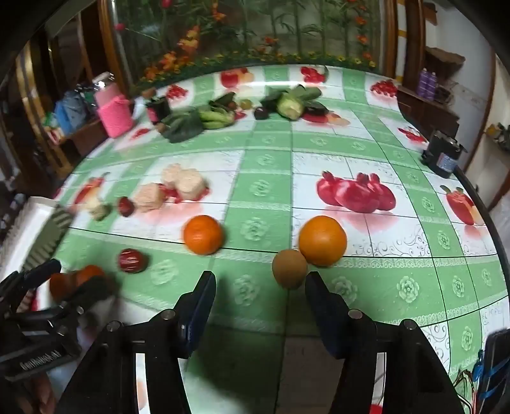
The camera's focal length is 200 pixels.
How far does the camera sit from the tan round fruit seen at (289, 266)?
A. 21 cm
B. 36 cm
C. 12 cm
C
How far does the camera sit from the orange seen at (323, 239)?
A. 2 cm
B. 12 cm
C. 3 cm
D. 6 cm
B
Verify: width of the tan round fruit seen at (289, 266) > 4 cm?
A. Yes
B. No
B
